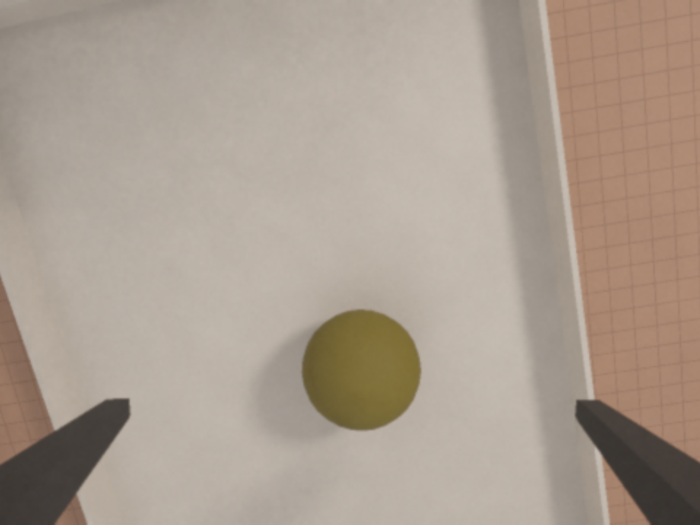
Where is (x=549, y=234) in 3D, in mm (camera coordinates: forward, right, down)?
(208, 75, -11)

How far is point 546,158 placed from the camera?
195 millimetres

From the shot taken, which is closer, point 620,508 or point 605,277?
point 605,277

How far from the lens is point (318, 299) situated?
215mm

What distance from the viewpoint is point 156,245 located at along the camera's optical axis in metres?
0.211

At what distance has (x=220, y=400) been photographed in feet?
0.736

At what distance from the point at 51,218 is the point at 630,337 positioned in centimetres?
23.1

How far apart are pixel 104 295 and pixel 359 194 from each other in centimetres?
10.8

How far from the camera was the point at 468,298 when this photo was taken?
0.214 metres

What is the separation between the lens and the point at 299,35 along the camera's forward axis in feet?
0.637

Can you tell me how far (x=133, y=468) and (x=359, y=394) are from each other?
118 millimetres

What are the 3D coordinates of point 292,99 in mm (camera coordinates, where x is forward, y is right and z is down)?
(199, -21, -59)

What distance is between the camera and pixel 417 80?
197 millimetres

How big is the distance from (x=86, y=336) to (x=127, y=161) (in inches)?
2.85

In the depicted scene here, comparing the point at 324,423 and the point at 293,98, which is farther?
the point at 324,423

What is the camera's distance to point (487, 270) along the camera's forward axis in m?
0.211
